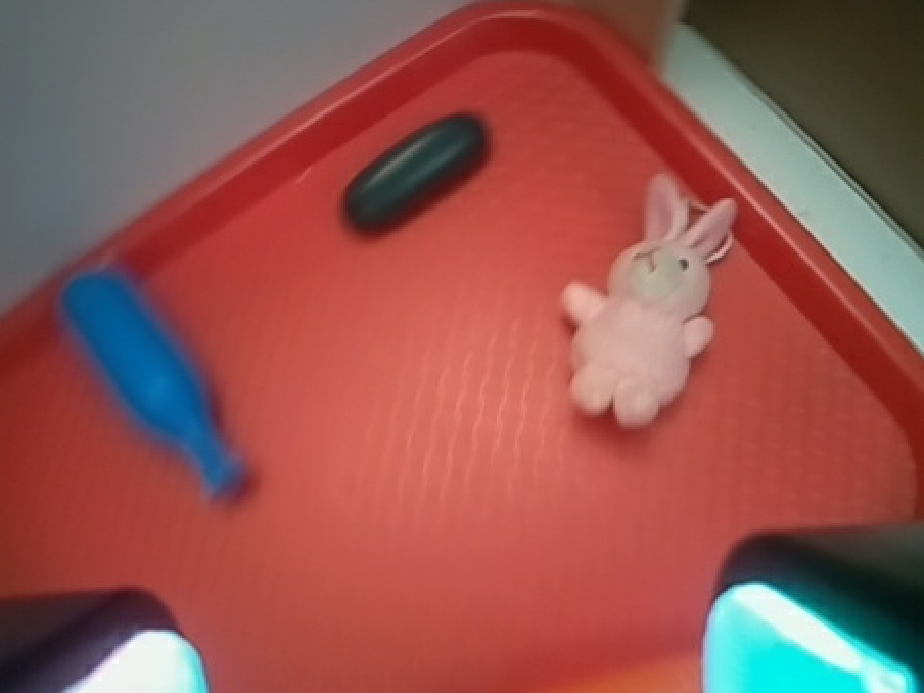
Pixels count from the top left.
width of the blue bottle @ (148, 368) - 0.030m
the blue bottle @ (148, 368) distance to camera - 0.262m
